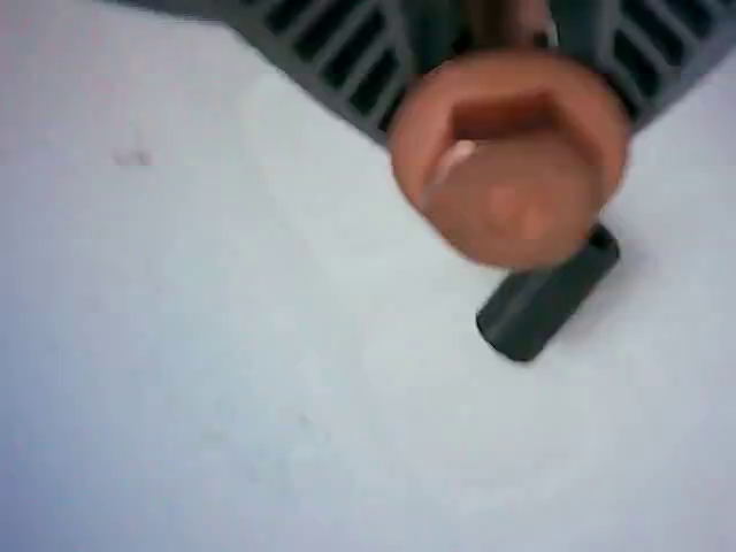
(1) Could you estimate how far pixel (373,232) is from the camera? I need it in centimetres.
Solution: Approximately 25.0 centimetres.
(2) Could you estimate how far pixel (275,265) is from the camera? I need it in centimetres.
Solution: Approximately 24.2 centimetres.
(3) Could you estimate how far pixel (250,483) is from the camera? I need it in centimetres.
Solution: Approximately 21.3 centimetres.
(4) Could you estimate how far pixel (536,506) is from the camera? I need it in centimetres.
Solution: Approximately 22.0 centimetres.
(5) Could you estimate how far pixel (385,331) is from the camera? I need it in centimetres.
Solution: Approximately 23.7 centimetres.
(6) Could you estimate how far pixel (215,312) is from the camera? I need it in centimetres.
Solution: Approximately 23.4 centimetres.
